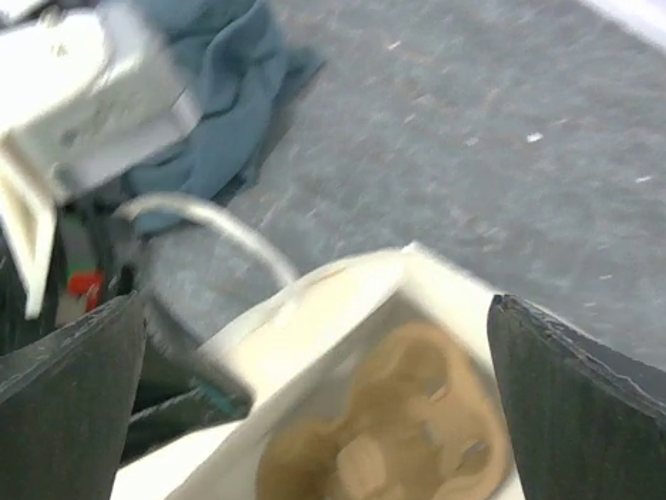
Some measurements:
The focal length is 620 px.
[request] please estimate depth for the brown pulp cup carrier
(in centimetres)
[reply] I'd estimate 37.3 centimeters.
[request] How far must the arm move sideways so the gripper is aligned with the brown pulp cup carrier (centimetres)?
[reply] Roughly 4.8 centimeters right.
